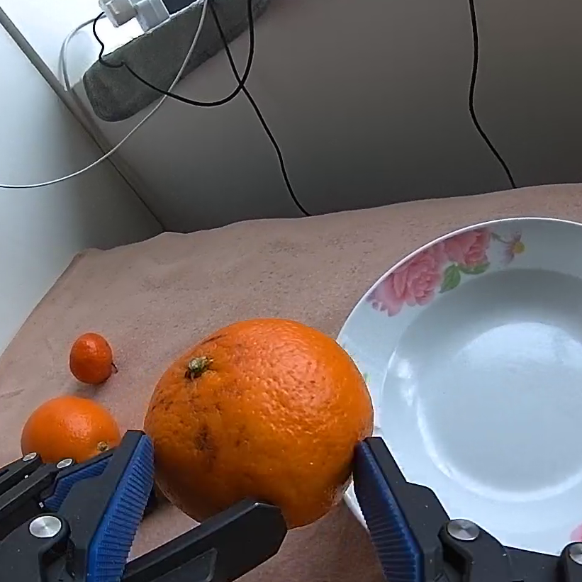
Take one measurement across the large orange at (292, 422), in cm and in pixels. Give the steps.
Real span ≈ 6.5 cm
Edge pixels: (147, 413), (371, 428)
Span in pixels = √((371 - 147)² + (428 - 413)²) = 225 px
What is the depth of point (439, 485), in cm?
16.0
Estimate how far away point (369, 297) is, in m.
0.216
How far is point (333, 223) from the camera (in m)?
0.326
